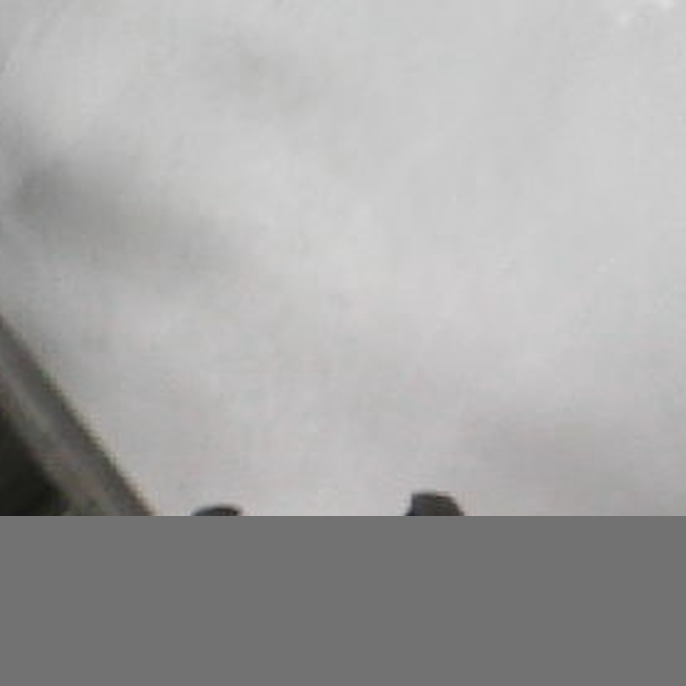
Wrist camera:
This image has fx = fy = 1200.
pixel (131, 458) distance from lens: 12.2 in
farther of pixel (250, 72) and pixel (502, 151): pixel (250, 72)
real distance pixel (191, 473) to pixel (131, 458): 1.0 in
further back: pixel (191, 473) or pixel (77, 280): pixel (77, 280)
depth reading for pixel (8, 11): 14.3 in
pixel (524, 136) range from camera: 8.6 in
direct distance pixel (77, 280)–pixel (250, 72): 3.8 in
